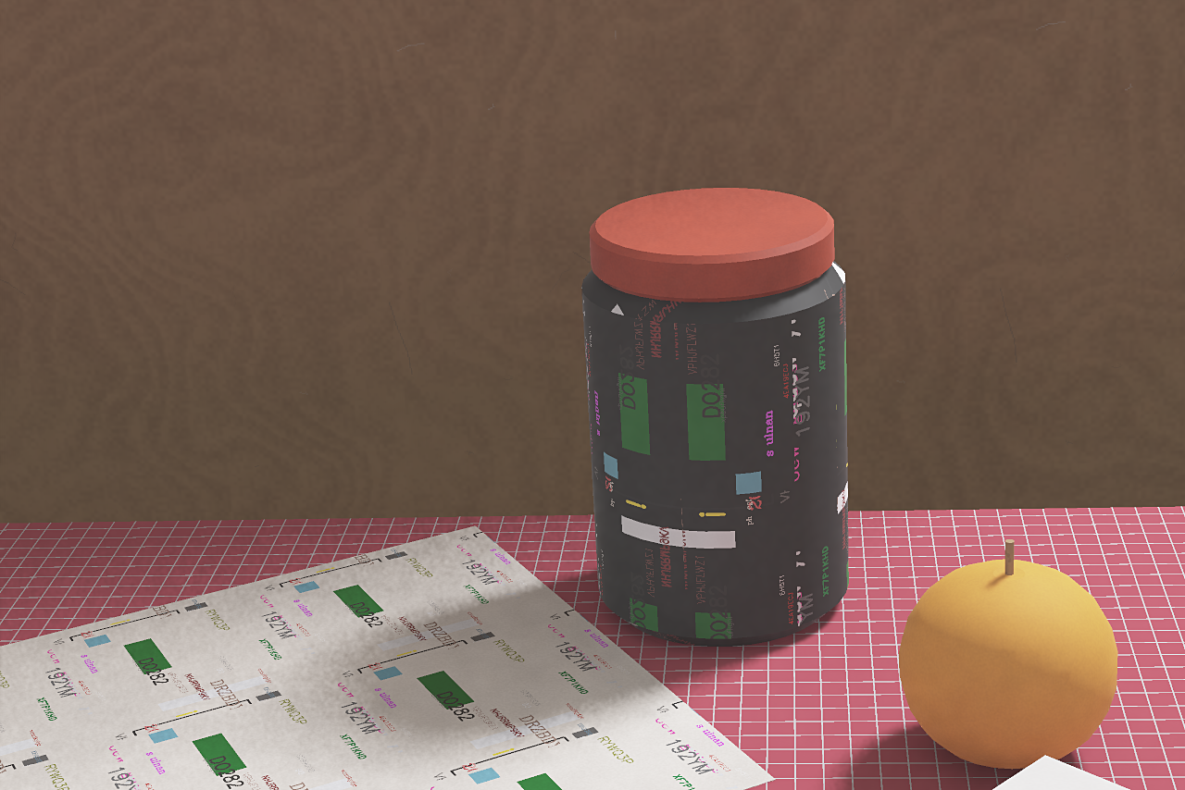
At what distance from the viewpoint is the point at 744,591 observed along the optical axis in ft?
2.334

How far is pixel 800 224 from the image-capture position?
70.1 cm

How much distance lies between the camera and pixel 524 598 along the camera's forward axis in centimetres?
76.5

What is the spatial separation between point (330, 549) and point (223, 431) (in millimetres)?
162

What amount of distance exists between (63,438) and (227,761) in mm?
326

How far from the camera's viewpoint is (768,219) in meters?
0.708

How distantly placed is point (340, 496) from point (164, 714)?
268mm

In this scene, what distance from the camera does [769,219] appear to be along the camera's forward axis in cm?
70.8

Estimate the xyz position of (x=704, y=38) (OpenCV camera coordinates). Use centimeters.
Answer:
(4.4, -14.0, 87.7)

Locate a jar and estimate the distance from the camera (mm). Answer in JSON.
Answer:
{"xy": [717, 413], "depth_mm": 689}

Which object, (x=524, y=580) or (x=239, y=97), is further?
(x=239, y=97)

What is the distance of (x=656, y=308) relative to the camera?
685 mm

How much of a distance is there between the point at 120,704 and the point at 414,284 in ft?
0.884

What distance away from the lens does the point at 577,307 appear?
922mm

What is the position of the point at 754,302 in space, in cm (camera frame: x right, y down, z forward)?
(4.9, -2.8, 68.2)

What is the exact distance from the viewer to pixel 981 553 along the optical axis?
0.779 metres

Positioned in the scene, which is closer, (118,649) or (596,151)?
(118,649)

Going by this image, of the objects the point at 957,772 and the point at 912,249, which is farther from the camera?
the point at 912,249
